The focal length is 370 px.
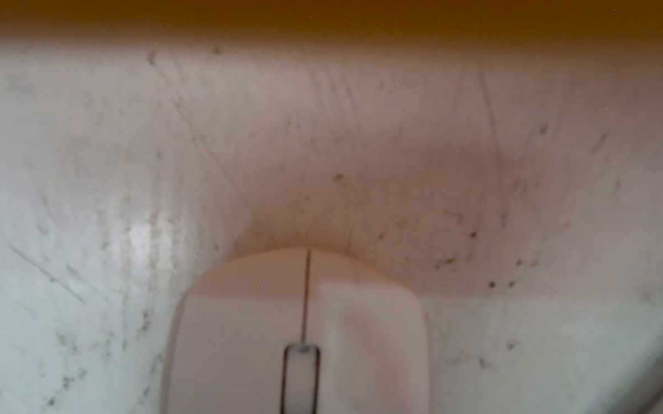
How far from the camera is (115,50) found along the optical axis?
72 mm

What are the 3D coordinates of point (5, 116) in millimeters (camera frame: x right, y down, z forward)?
(-67, -17, 74)

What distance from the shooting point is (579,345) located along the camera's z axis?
94mm

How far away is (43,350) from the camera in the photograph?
0.088m

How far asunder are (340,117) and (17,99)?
0.066 metres

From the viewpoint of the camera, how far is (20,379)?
0.294ft

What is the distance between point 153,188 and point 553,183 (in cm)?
8.5

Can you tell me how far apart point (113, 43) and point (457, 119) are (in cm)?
6.8

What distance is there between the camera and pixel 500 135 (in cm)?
8.0

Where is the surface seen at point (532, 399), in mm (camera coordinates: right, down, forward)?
(53, 48, 98)

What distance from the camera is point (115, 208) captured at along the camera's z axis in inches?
3.16

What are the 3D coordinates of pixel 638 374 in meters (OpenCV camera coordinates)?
(0.077, 0.040, 0.097)

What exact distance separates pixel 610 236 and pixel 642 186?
0.035 feet

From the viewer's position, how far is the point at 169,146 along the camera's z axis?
77 mm

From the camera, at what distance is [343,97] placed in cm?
7.7

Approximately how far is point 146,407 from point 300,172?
0.074 meters

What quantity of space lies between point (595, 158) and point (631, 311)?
0.038 meters

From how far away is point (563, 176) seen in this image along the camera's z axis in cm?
8.2
